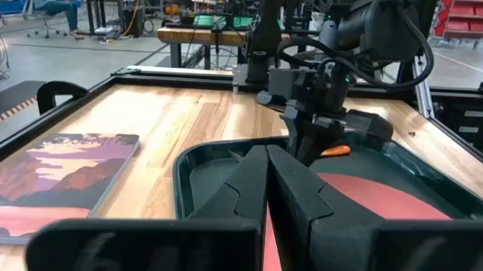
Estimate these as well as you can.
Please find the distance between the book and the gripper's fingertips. Estimated at 36.8 centimeters.
